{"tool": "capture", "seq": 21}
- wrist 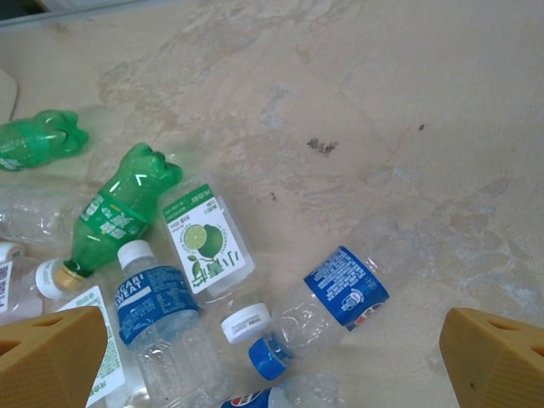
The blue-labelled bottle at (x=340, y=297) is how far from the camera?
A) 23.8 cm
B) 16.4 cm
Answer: A
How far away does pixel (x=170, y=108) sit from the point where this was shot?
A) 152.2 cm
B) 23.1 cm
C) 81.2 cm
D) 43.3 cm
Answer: D
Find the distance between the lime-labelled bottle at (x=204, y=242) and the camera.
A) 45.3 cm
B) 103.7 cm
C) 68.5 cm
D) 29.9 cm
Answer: D
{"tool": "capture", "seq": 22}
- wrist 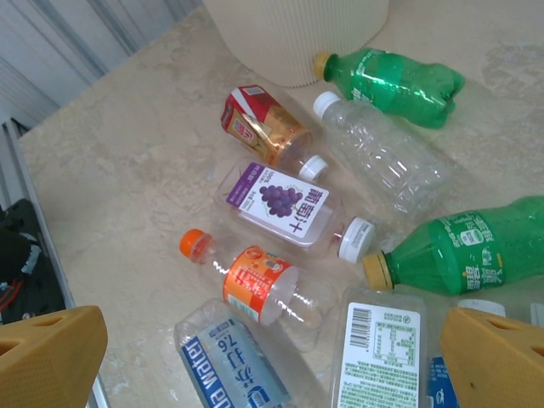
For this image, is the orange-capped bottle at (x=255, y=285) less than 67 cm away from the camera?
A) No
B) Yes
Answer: B
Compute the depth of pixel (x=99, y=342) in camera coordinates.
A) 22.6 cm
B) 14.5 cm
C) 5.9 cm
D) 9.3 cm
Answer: D
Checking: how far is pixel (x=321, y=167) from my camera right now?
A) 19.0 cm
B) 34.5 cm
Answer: B
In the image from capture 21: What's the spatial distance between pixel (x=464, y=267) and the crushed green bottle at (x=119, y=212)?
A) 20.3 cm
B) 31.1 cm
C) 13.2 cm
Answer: B
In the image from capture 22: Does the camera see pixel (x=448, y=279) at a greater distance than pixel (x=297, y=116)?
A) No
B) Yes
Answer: A
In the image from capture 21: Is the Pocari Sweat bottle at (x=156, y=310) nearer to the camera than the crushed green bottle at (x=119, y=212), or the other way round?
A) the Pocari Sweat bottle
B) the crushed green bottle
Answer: A
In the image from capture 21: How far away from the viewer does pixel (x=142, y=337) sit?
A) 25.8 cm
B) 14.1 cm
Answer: A
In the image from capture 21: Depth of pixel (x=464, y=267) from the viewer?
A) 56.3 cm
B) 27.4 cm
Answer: B
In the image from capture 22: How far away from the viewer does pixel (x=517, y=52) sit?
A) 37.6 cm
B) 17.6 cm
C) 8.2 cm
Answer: A
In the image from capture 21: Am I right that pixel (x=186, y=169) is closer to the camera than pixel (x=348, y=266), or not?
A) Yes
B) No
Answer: B
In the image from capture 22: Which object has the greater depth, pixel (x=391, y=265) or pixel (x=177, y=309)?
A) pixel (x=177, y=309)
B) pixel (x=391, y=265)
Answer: A
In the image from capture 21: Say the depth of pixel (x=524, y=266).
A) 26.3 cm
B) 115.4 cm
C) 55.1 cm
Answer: A
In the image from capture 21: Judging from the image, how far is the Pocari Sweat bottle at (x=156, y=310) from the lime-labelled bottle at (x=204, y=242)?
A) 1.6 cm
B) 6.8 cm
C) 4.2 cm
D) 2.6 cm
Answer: B
